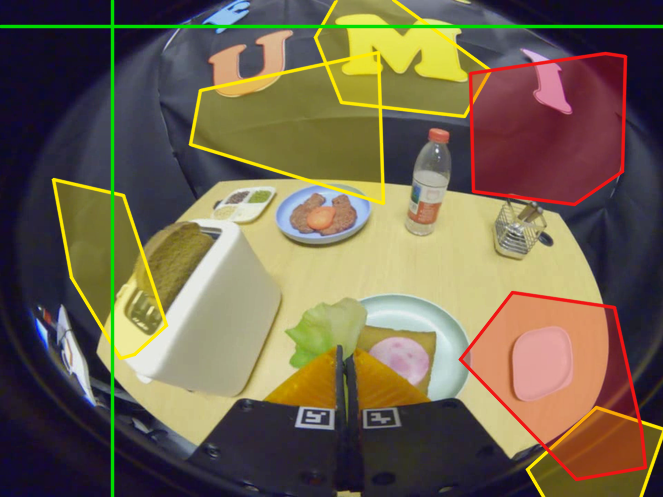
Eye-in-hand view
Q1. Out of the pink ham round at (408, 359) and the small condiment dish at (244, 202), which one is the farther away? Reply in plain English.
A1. The small condiment dish sits farther back.

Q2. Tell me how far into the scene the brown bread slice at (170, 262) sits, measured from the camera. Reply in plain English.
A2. About 17.3 cm.

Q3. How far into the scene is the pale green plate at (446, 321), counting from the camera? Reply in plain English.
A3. 25.0 cm, roughly.

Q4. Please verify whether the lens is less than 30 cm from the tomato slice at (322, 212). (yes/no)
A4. no

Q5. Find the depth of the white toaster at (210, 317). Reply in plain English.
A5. The depth is 18.0 cm.

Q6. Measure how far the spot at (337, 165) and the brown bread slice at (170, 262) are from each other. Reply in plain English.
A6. It's about 62.1 cm.

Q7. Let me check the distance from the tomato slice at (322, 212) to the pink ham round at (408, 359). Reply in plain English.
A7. Best guess: 34.7 cm.

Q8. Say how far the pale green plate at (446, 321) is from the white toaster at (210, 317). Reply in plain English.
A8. Around 27.8 cm.

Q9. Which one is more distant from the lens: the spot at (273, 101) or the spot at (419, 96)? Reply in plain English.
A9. Looks like the spot at (273, 101).

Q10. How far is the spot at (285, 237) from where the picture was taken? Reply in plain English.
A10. The depth is 44.9 cm.

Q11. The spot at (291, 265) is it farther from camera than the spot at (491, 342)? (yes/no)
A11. yes

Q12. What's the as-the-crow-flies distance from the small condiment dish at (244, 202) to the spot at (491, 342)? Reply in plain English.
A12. 62.8 cm or so.

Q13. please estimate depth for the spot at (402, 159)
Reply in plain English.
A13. That's 60.7 cm.

